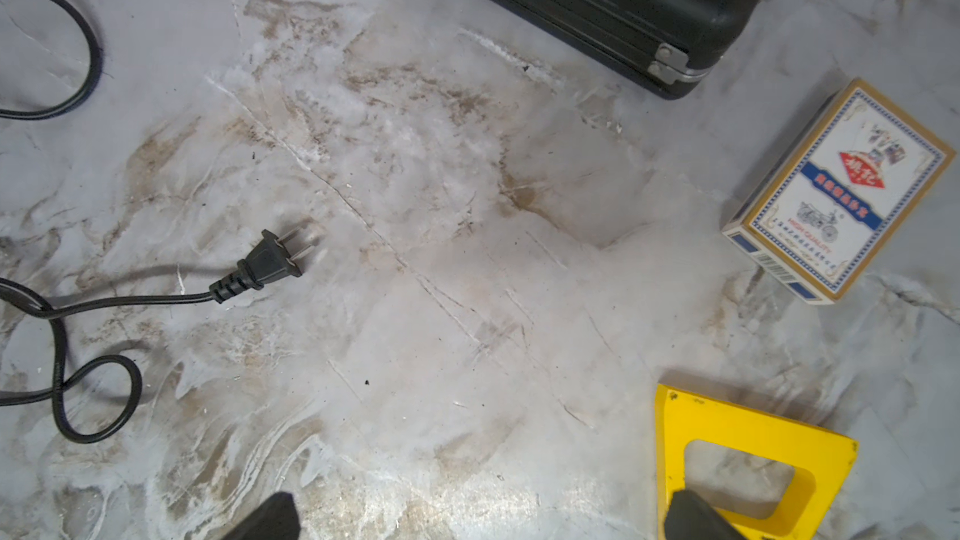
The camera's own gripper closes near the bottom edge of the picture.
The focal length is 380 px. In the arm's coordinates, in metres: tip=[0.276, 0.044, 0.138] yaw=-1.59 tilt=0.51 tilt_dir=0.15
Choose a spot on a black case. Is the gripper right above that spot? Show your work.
Black case: pixel (652, 14)
Where the gripper would land: (505, 399)
Gap right in the picture ≈ 0.065 m
Gap up in the picture ≈ 0.169 m
Picture right, in the arm's axes = (cos(yaw), sin(yaw)) = (cos(-1.59), sin(-1.59)) = (-0.019, -1.000)
Picture up, in the arm's axes = (-sin(yaw), cos(yaw)) = (1.000, -0.019)
Move = gap right × picture right + gap up × picture up = 0.065 × (-0.019, -1.000) + 0.169 × (1.000, -0.019) = (0.168, -0.068) m
Target = tip + move = (0.276, 0.044) + (0.168, -0.068) = (0.444, -0.024) m
Distance to move = √(0.168² + (-0.068)²) = 0.181 m
Lined up (within 0.02 m)? 0.181 ≥ 0.02, so no
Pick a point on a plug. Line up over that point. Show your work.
Plug: pixel (266, 264)
Where the gripper would land: (505, 399)
Gap right in the picture ≈ -0.137 m
Gap up in the picture ≈ 0.070 m
Picture right, in the arm's axes = (cos(yaw), sin(yaw)) = (cos(-1.59), sin(-1.59)) = (-0.019, -1.000)
Picture up, in the arm's axes = (-sin(yaw), cos(yaw)) = (1.000, -0.019)
Move = gap right × picture right + gap up × picture up = -0.137 × (-0.019, -1.000) + 0.070 × (1.000, -0.019) = (0.073, 0.136) m
Target = tip + move = (0.276, 0.044) + (0.073, 0.136) = (0.349, 0.180) m
Distance to move = √(0.073² + 0.136²) = 0.154 m
Lined up before the move (within 0.02 m)? 0.154 ≥ 0.02, so no
